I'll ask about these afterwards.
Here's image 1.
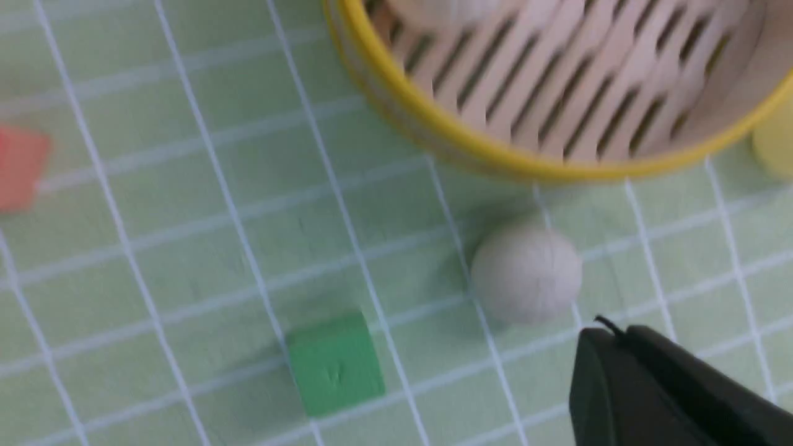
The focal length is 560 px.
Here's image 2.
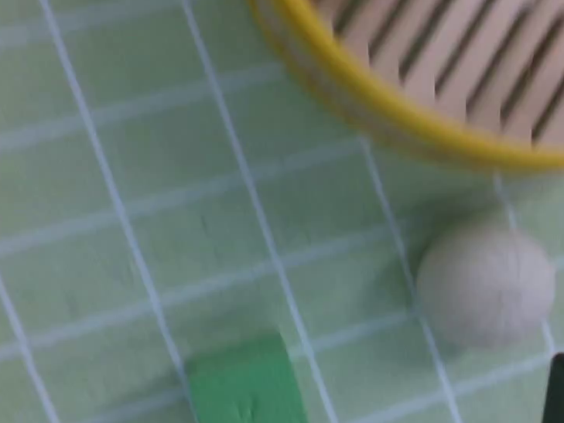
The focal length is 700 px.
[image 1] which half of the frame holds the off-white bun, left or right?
right
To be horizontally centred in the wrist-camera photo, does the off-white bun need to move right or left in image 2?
left
